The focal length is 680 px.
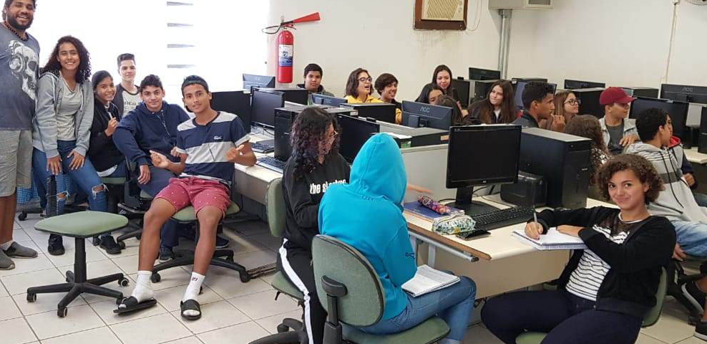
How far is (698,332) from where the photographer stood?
3487 millimetres

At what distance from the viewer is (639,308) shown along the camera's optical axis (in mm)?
2384

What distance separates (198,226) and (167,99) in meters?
2.16

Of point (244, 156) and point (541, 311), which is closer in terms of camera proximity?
point (541, 311)

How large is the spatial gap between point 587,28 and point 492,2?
42.4 inches

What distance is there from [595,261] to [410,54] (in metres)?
5.12

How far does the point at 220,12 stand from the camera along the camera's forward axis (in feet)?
19.6

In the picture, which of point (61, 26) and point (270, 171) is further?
point (61, 26)

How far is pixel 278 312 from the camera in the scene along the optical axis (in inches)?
142

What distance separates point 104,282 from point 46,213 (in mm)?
1266

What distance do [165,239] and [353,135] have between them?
1484mm

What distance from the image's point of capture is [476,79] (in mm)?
7014

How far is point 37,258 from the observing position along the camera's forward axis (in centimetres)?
428

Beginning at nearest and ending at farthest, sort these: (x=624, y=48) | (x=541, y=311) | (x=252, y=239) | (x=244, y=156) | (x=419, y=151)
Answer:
(x=541, y=311) → (x=419, y=151) → (x=244, y=156) → (x=252, y=239) → (x=624, y=48)

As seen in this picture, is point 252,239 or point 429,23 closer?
point 252,239

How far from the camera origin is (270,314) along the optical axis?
11.8 ft

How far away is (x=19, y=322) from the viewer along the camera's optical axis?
132 inches

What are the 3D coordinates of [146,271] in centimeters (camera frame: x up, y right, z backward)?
(-53, -110, -362)

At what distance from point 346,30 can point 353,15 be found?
0.57ft

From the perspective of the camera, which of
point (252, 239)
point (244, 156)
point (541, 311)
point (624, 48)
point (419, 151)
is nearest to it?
point (541, 311)

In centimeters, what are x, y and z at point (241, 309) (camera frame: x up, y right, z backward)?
(-73, -60, -363)

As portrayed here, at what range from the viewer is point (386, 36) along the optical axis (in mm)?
7171

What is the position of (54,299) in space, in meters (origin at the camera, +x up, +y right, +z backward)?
(-0.69, -1.62, -3.67)
